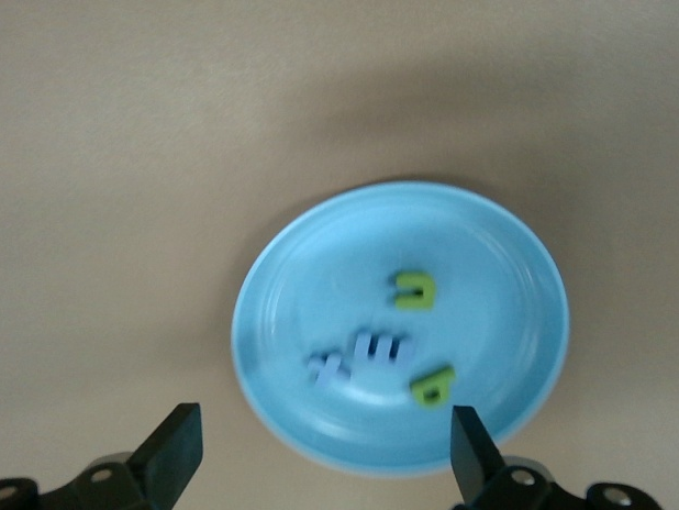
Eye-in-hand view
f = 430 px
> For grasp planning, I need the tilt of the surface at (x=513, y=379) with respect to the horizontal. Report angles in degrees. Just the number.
39
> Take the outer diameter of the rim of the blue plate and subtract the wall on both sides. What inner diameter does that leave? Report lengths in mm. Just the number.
193
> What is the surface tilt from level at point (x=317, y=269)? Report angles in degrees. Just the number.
8
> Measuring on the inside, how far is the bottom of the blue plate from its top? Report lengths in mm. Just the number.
24
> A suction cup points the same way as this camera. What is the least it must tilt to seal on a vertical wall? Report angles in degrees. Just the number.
70
